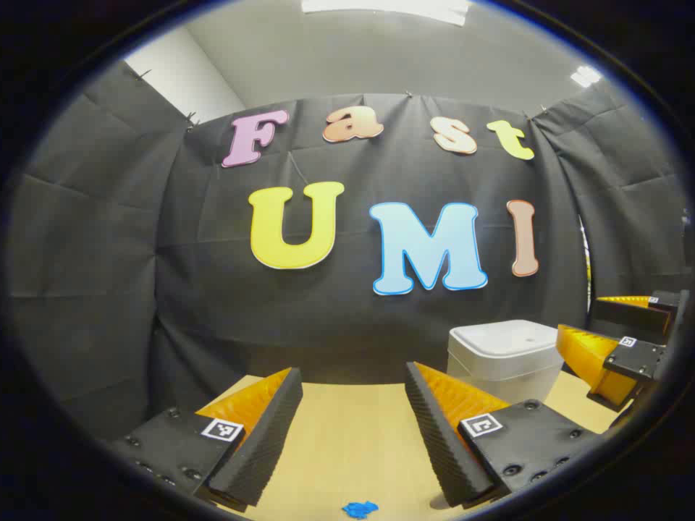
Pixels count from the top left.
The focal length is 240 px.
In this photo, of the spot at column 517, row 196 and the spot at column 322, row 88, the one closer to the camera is the spot at column 517, row 196.
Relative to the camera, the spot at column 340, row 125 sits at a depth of 31.6 inches.
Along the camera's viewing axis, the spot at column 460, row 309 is 27.6 inches out.
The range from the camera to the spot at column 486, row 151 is 30.0 inches.
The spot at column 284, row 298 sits 29.7 inches from the camera.
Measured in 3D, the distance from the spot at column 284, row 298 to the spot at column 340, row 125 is 31.5 inches.
